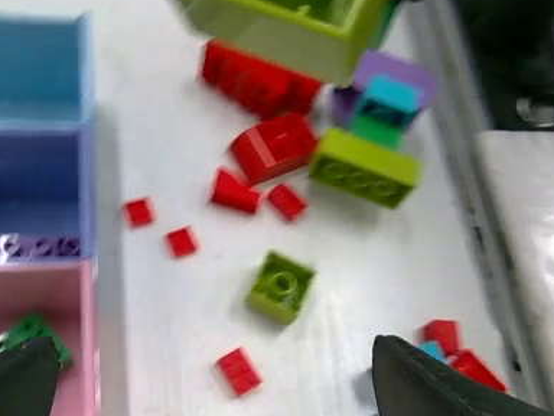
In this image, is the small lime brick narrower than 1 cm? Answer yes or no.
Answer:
no
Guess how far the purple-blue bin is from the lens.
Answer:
roughly 30.5 cm
